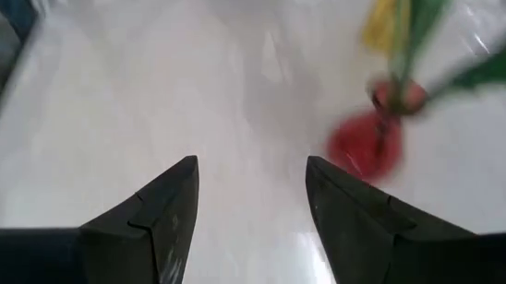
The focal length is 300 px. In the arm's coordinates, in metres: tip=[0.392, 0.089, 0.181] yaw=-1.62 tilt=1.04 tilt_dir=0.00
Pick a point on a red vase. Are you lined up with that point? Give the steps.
Red vase: at (367, 144)
Spot straight below the gripper: (253, 274)
Gap right in the picture: about 0.106 m
Gap up in the picture: about 0.093 m
Picture right, in the arm's axes = (cos(yaw), sin(yaw)) = (cos(-1.62), sin(-1.62)) = (-0.049, -0.999)
Picture up, in the arm's axes = (-sin(yaw), cos(yaw)) = (0.999, -0.049)
Move = gap right * picture right + gap up * picture up = 0.106 * (-0.049, -0.999) + 0.093 * (0.999, -0.049) = (0.088, -0.110) m
Target = tip + move = (0.392, 0.089) + (0.088, -0.110) = (0.480, -0.021) m
Distance to move = sqrt(0.088^2 + (-0.110)^2) = 0.141 m
Lined up (within 0.02 m)? 0.141 >= 0.02, so no
